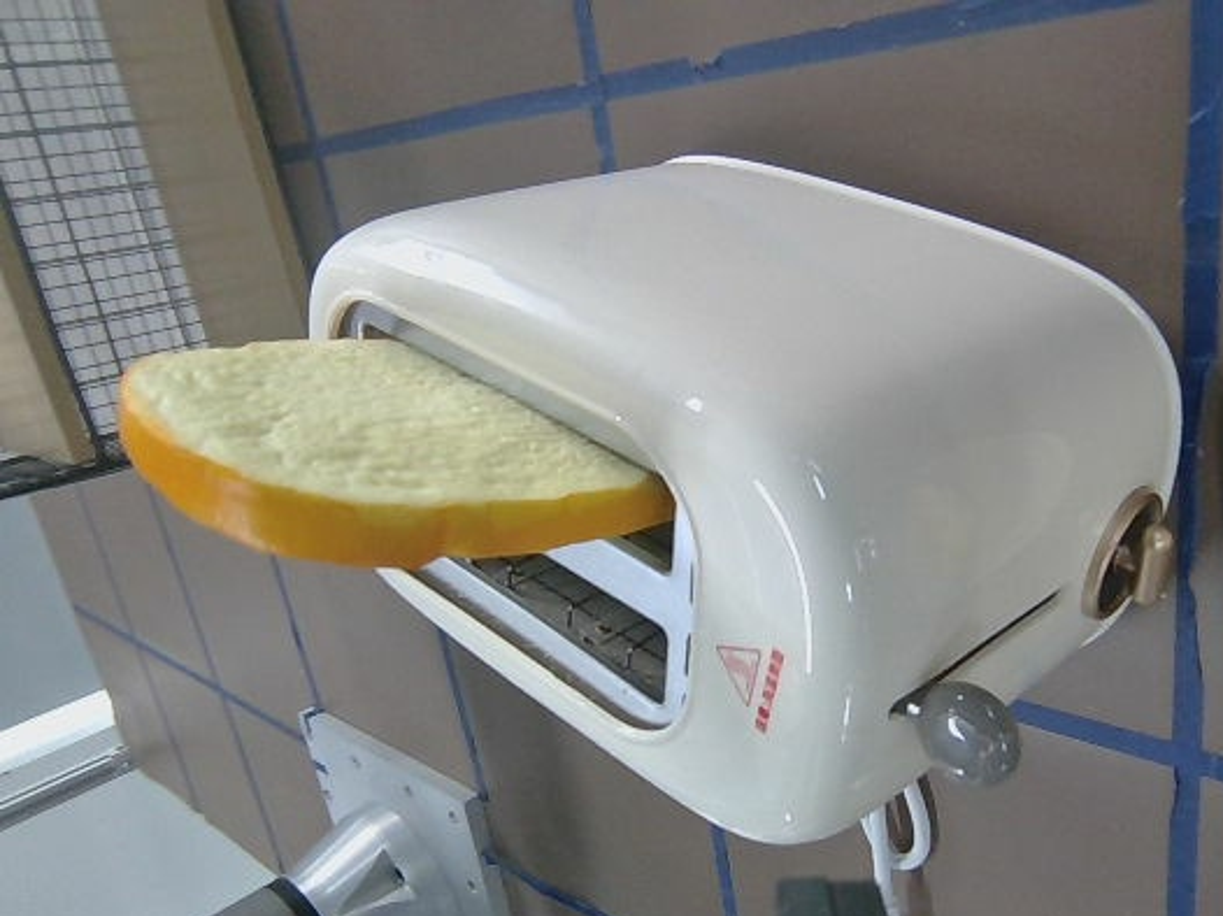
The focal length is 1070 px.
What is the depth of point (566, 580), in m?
0.32
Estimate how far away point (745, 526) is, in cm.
22.7
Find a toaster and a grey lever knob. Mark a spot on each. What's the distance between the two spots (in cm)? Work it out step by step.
Toaster: pixel (900, 417), depth ≈ 23.1 cm
Grey lever knob: pixel (968, 731), depth ≈ 22.8 cm
Gap in the image plane ≈ 6.8 cm
Depth gap = 23.1 - 22.8 = 0.3 cm
Total distance = sqrt(gap in the image plane^2 + depth gap^2) = sqrt(6.8^2 + 0.3^2) = 6.8 cm
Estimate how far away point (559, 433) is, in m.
0.27
